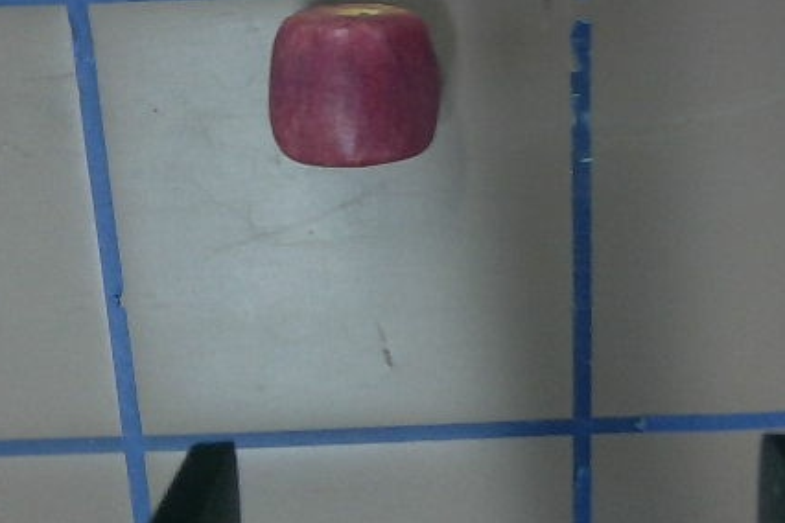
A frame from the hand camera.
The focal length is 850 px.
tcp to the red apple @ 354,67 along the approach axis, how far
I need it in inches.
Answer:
8 in.
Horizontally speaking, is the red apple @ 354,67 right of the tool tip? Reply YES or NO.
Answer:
NO
